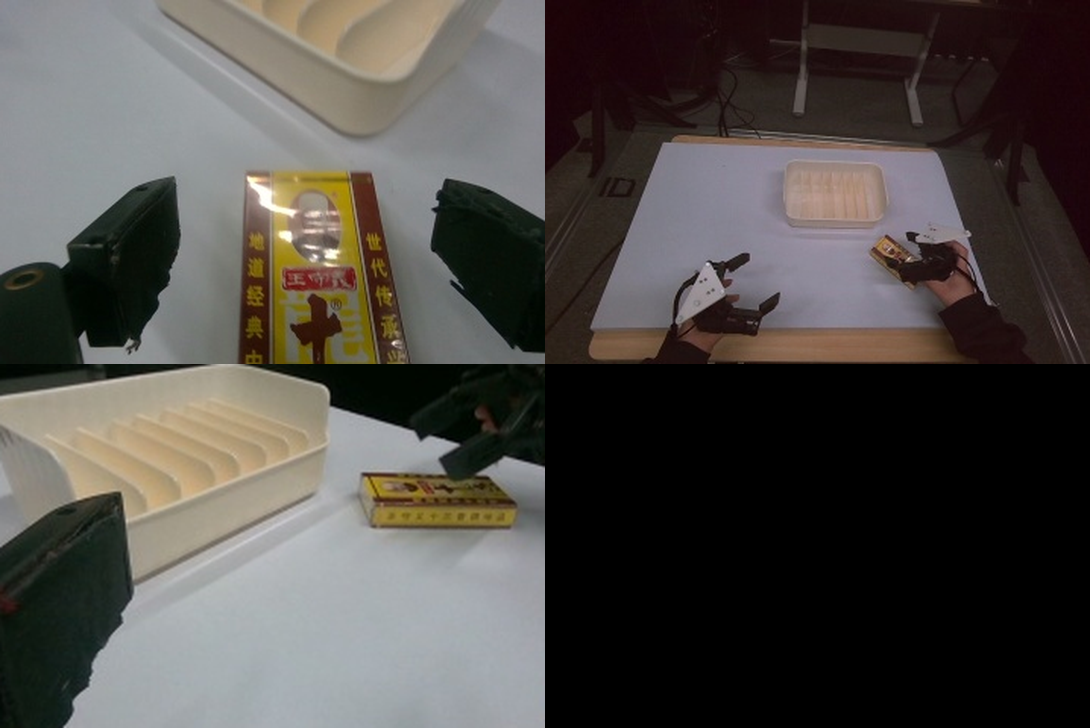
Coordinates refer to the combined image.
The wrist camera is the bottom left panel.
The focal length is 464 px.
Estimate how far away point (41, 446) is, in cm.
24.5
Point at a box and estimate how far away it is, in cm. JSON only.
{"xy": [437, 501], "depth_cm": 37.4}
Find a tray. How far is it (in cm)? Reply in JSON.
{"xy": [226, 492], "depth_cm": 31.4}
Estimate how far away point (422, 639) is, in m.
0.27
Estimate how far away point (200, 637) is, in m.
0.26
